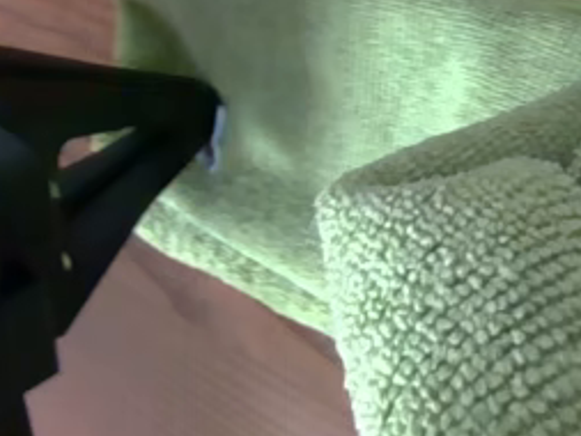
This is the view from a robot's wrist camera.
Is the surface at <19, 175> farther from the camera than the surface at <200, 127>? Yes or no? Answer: no
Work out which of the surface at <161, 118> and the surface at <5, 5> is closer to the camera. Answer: the surface at <161, 118>
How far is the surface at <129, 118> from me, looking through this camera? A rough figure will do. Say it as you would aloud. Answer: two hundred two millimetres
